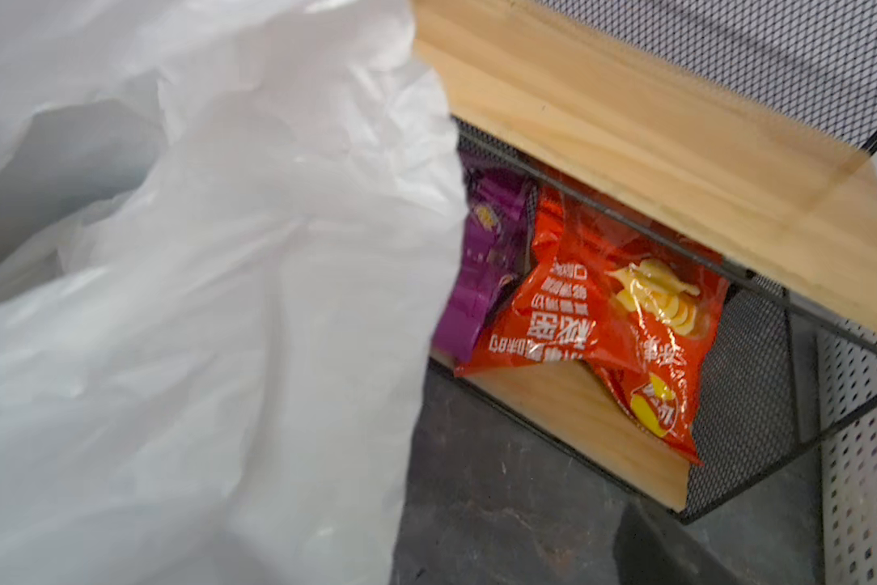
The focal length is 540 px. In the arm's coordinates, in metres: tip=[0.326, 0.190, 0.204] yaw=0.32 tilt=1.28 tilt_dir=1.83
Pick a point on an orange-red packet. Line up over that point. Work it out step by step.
Orange-red packet: at (600, 326)
Spot straight below the gripper: (344, 583)
Offset right in the picture: about 0.157 m
Offset up in the picture: about 0.150 m
Picture right, in the arm's axes = (cos(yaw), sin(yaw)) = (cos(0.32), sin(0.32)) = (0.949, 0.315)
Picture up, in the arm's axes = (-sin(yaw), cos(yaw)) = (-0.315, 0.949)
Move = offset right * picture right + offset up * picture up = 0.157 * (0.949, 0.315) + 0.150 * (-0.315, 0.949) = (0.102, 0.192) m
Target = tip + move = (0.326, 0.190) + (0.102, 0.192) = (0.428, 0.382) m
Distance to move = sqrt(0.102^2 + 0.192^2) = 0.217 m
Lined up already (within 0.02 m)? 0.217 >= 0.02, so no
